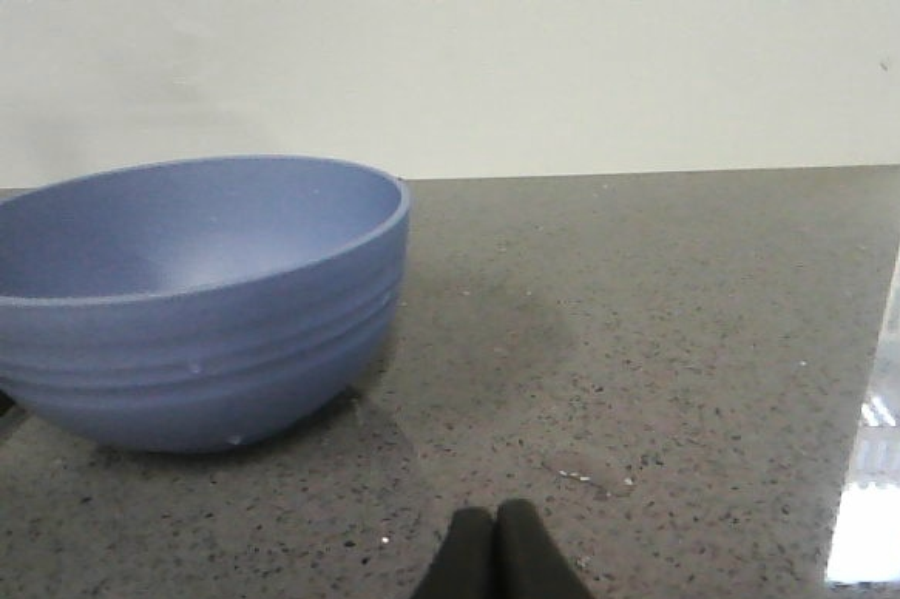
Robot, how far are your fingertips from the light-blue bowl seen at x=193, y=295? Reply in plain English. Answer: That's about 0.12 m.
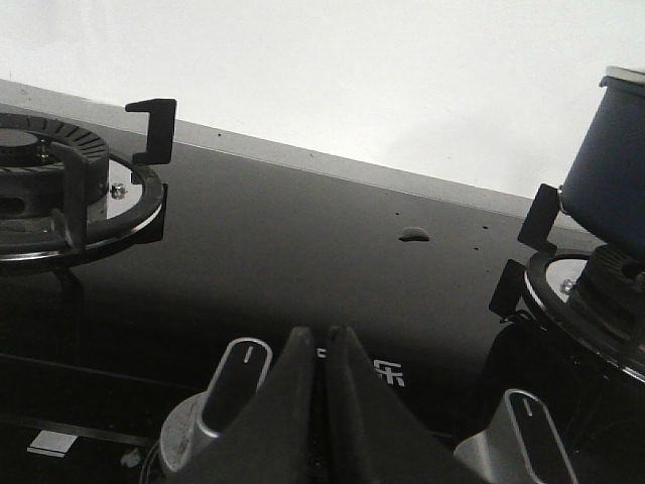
Robot, how far are your fingertips from the pot seen at x=612, y=162? Reply in plain English. Answer: That's about 0.25 m.
